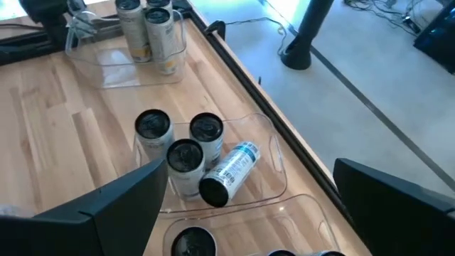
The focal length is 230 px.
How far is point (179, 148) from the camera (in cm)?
33.9
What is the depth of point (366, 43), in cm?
219.9
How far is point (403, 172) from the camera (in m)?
1.51
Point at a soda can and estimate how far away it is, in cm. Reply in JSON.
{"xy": [158, 20], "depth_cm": 48.4}
